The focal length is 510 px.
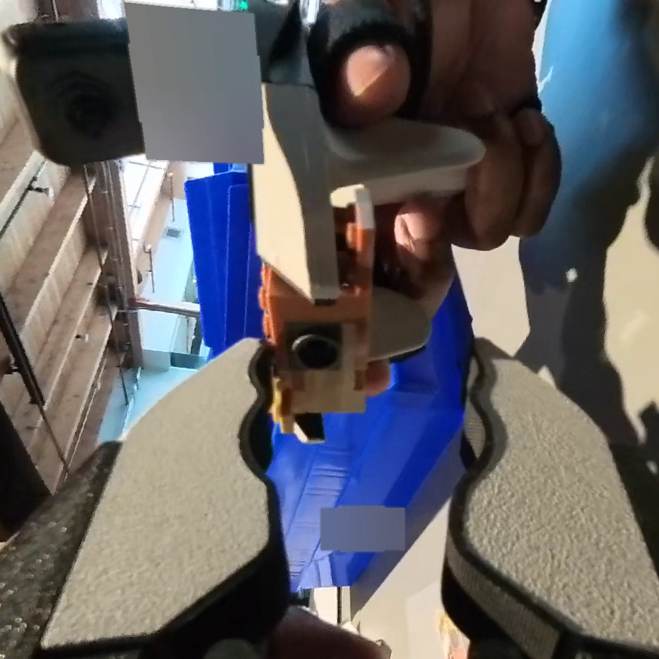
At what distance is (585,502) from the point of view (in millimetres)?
73

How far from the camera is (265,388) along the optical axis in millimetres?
123

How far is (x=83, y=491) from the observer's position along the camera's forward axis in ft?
0.27

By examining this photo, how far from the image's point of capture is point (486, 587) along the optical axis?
0.06m

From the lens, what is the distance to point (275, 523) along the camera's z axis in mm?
72
